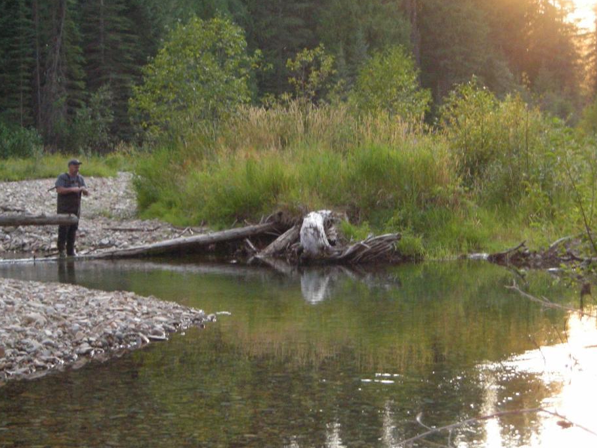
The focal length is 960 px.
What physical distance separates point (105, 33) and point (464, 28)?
25.7m

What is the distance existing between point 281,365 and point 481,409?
207 centimetres

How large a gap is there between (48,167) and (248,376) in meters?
26.3

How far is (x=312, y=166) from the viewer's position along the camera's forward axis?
59.1ft

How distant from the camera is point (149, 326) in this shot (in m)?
9.48

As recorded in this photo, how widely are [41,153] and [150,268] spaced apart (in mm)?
21915

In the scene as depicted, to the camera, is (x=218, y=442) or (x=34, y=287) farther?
(x=34, y=287)

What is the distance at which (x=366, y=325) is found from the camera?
33.0 feet

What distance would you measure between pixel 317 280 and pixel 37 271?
4.25 m

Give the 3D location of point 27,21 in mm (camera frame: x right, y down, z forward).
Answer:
(-14663, -10922, 51698)

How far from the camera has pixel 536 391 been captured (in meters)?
7.01

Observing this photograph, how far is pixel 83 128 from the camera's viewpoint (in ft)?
156

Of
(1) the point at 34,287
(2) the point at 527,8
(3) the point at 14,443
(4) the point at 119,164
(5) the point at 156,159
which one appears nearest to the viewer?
(3) the point at 14,443

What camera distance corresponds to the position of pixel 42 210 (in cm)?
2141

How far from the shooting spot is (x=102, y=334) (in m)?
8.84

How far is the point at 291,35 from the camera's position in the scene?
66.2 m

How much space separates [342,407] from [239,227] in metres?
11.2

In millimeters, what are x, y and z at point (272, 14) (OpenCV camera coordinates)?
(-1801, -14594, 66493)

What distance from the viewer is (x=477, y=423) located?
6.25 metres

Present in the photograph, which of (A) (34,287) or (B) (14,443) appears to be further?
(A) (34,287)

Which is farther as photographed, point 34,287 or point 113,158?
point 113,158

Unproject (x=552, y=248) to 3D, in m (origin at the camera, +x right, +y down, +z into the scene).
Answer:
(3.97, 0.38, 14.98)

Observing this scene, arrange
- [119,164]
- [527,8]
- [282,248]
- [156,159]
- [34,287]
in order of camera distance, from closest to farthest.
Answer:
[34,287] → [282,248] → [156,159] → [119,164] → [527,8]
